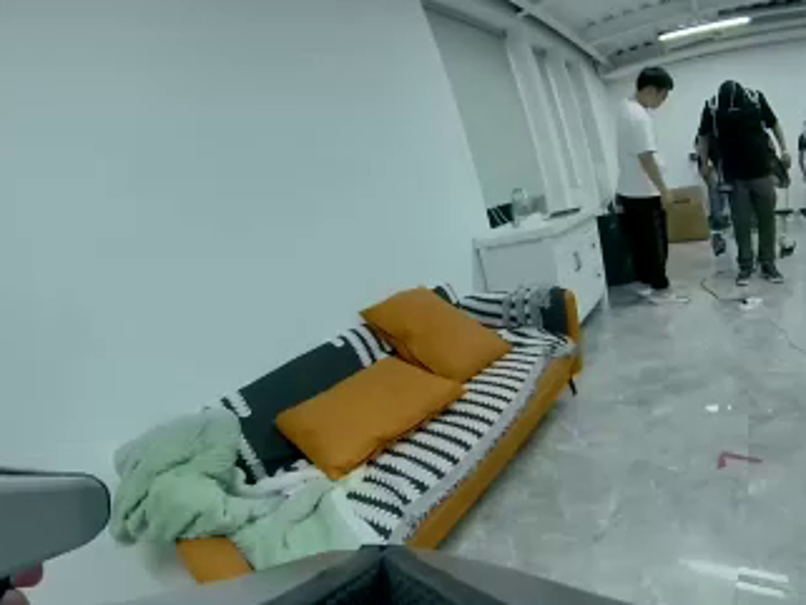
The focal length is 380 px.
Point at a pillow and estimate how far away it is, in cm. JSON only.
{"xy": [340, 428], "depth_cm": 109.5}
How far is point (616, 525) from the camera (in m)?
1.013
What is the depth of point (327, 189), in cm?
147.5
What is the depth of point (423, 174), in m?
1.862
